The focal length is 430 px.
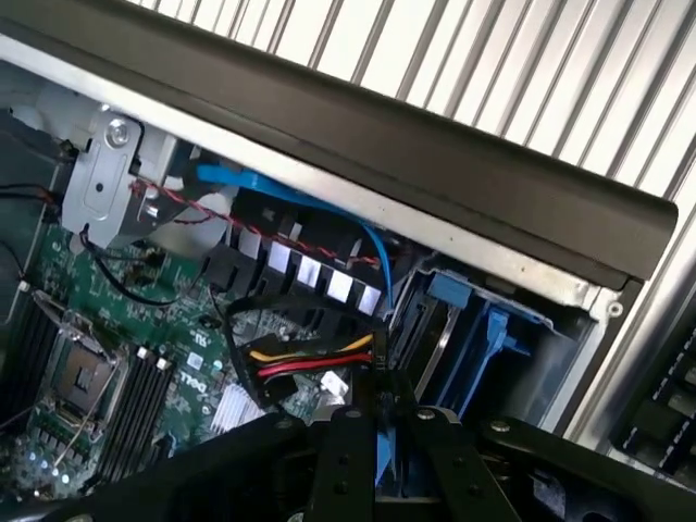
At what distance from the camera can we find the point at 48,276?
39.9 centimetres

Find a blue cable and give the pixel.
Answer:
(301,197)

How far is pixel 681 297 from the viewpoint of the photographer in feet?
0.98

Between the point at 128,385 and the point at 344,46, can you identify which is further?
the point at 128,385

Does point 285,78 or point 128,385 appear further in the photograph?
point 128,385

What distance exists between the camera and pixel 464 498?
72 mm

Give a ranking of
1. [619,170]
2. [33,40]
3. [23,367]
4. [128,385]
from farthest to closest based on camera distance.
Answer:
[23,367], [128,385], [619,170], [33,40]

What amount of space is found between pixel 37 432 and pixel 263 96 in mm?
418

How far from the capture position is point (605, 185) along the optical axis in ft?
0.51

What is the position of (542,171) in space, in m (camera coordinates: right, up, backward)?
(0.072, 0.035, -0.157)

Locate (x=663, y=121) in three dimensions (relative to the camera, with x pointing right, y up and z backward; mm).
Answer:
(219, 100, -292)

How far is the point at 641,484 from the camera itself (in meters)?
0.08

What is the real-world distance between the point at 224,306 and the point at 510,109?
0.27 meters

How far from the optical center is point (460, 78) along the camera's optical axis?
1.059 ft

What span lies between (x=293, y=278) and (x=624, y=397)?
0.26 m

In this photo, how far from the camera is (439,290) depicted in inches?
6.82

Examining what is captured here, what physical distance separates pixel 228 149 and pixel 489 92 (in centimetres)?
22.2

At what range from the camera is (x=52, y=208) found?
356mm
